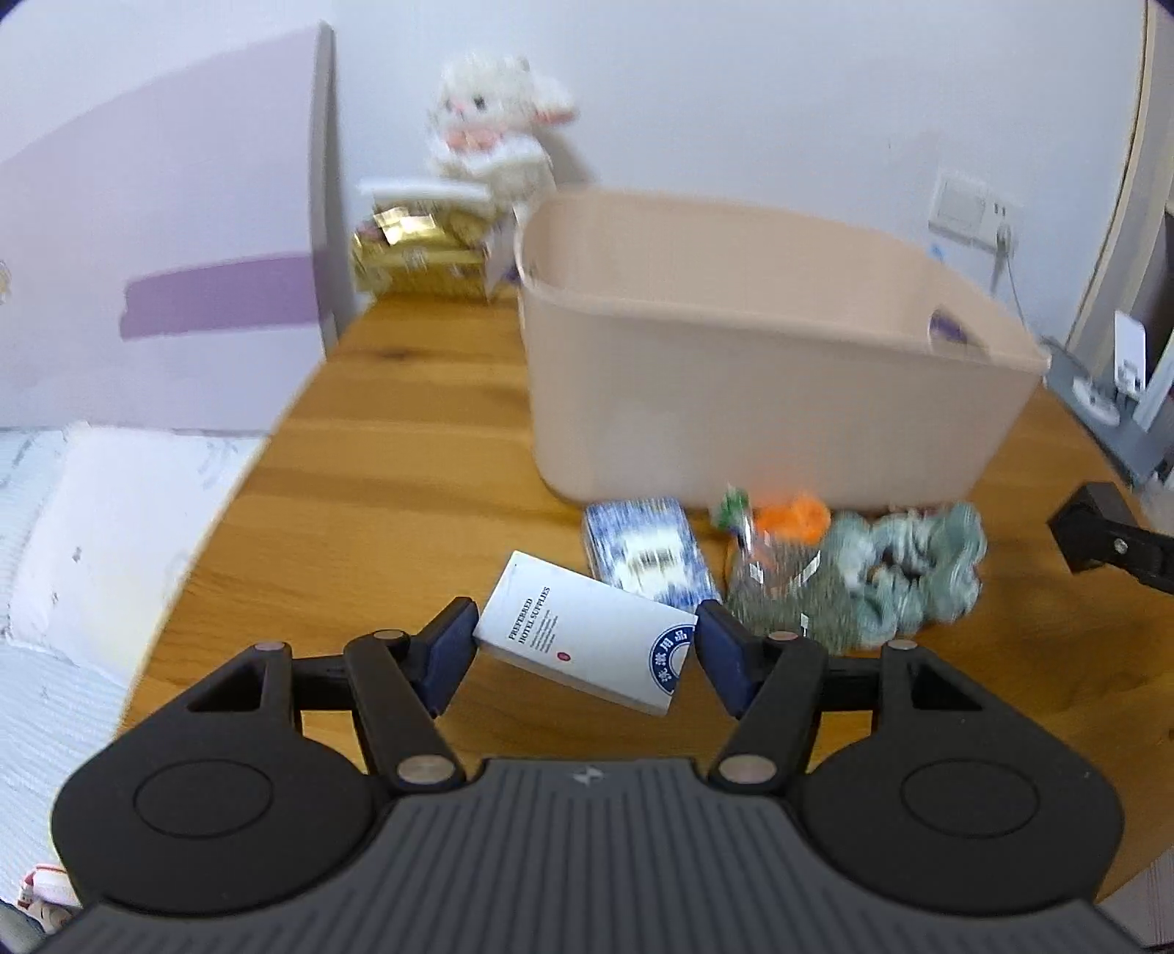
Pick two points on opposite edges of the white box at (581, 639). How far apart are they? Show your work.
Physical size ≈ 2.7 cm
Edge pixels: (565, 685), (602, 583)
Apparent size = sqrt((602 - 565)^2 + (685 - 583)^2) = 109 px
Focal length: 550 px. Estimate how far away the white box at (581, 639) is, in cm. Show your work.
Distance from the camera = focal length * physical size / apparent size = 550 * 2.7 / 109 = 13.6 cm
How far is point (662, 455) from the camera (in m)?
0.232
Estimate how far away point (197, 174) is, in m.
0.466
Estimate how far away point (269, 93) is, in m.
0.430
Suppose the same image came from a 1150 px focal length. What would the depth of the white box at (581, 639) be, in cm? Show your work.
Distance from the camera = focal length * physical size / apparent size = 1150 * 2.7 / 109 = 28.5 cm
